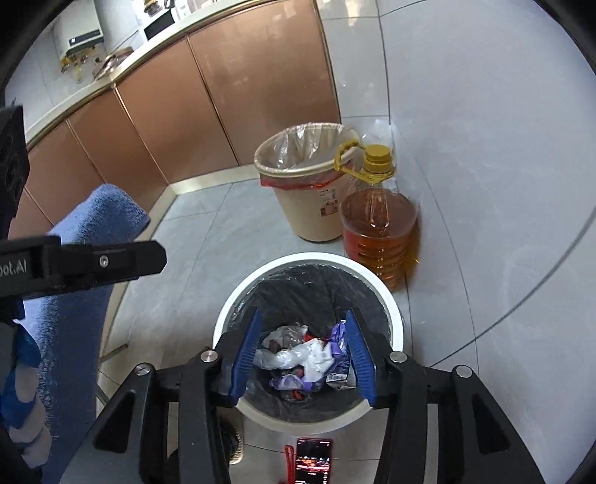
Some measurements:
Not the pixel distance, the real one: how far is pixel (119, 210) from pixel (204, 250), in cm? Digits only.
56.4
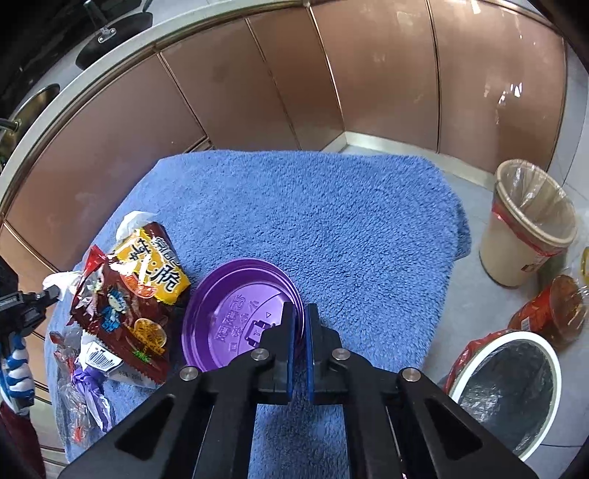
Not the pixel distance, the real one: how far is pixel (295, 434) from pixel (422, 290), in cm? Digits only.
11.2
